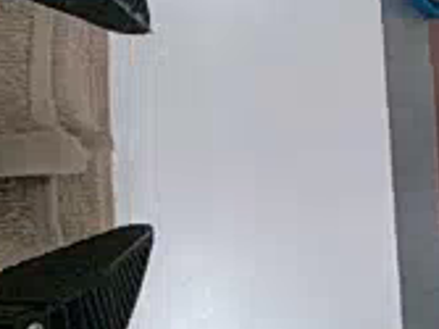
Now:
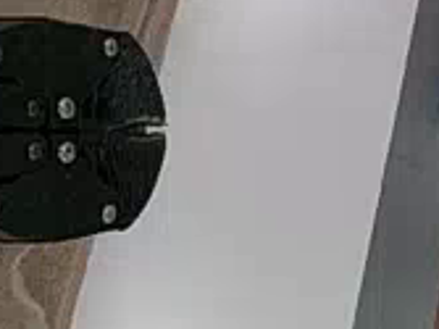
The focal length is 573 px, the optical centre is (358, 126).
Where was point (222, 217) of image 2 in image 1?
[240, 83]
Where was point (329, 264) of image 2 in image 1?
[355, 118]
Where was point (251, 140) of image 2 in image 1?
out of view
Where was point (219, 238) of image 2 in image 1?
[244, 105]
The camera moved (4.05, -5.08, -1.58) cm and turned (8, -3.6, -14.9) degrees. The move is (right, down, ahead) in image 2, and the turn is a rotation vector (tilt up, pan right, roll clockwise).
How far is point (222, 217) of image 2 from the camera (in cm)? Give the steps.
In image 1: (240, 83)
Lens distortion: small
Corrected for the turn = (240, 83) rotated by (-8, 3.6, 14.9) degrees = (282, 138)
Parallax in y = 138 - 217 = -79 px
Pixels from centre = 138 - 126 = 12 px
Depth = (focal length * move down - pixels from centre * move ahead) / parallax = (573 * (-5.08) - 12 * (-1.58)) / (-79) = (-2910.84 - (-18.96)) / (-79) = -2891.88 / (-79) = 36.6 cm
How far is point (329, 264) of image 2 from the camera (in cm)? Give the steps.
In image 1: (355, 118)
Lens distortion: small
Corrected for the turn = (355, 118) rotated by (-8, 3.6, 14.9) degrees = (383, 202)
Parallax in y = 202 - 264 = -62 px
Pixels from centre = 202 - 126 = 76 px
Depth = (focal length * move down - pixels from centre * move ahead) / parallax = (573 * (-5.08) - 76 * (-1.58)) / (-62) = (-2910.84 - (-120.08)) / (-62) = -2790.76 / (-62) = 45.0 cm
